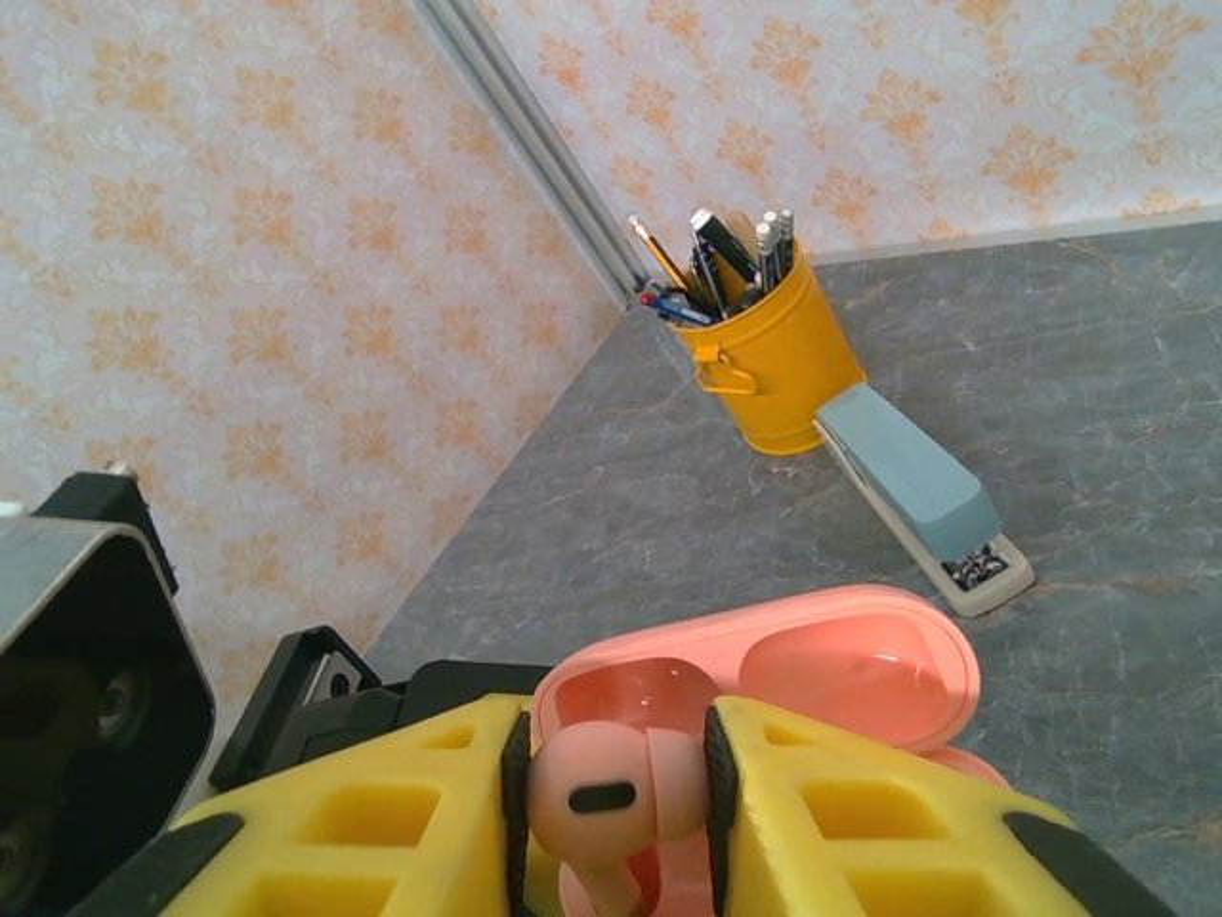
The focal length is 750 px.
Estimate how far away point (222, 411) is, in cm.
59.9
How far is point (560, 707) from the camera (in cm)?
10.4
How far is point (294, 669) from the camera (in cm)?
15.0
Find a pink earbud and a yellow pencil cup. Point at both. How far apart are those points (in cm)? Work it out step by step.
Pink earbud: pixel (613, 788), depth: about 8.2 cm
Yellow pencil cup: pixel (778, 362), depth: about 44.3 cm
Gap in the image plane: about 13.1 cm
Depth gap = 44.3 - 8.2 = 36.1 cm
Straight-line distance = sqrt(gap in the image plane^2 + depth gap^2) = sqrt(13.1^2 + 36.1^2) = 38.4 cm
